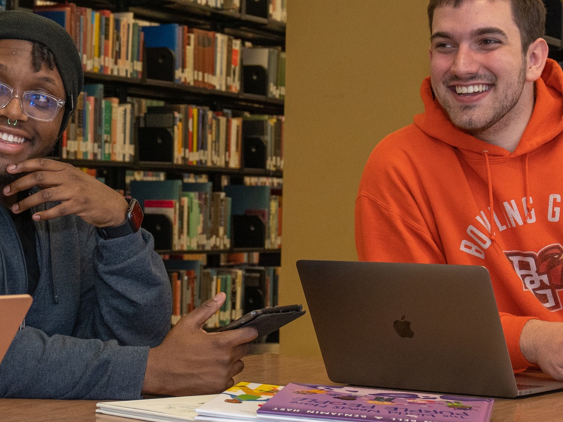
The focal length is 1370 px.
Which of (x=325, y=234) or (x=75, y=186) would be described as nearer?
(x=75, y=186)

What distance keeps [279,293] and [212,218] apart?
2460mm

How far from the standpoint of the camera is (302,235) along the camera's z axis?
4417 mm

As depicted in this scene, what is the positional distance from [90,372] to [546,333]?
717 mm

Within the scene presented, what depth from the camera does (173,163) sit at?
675cm

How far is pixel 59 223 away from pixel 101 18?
13.5 ft

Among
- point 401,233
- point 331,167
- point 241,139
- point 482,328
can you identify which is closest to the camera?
point 482,328

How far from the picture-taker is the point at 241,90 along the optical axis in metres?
7.61

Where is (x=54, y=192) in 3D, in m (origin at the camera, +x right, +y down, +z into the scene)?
(-0.35, -0.03, 2.10)

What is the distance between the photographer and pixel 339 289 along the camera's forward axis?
1.96 metres

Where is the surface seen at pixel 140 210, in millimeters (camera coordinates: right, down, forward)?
(-245, 0, 2376)

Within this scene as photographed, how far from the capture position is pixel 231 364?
195cm

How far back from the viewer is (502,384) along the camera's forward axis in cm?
195

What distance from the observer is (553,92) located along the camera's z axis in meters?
2.81

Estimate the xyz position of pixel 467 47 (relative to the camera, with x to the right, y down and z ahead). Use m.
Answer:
(0.35, -0.32, 2.73)

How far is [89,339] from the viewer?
2.02 meters

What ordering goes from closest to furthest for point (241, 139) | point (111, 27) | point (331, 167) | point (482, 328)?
point (482, 328) < point (331, 167) < point (111, 27) < point (241, 139)

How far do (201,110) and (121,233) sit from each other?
4915 mm

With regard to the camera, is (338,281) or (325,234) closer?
(338,281)

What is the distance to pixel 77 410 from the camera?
1.75 m

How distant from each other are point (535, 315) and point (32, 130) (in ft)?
3.16

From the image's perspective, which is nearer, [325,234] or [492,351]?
[492,351]

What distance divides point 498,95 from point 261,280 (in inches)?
193
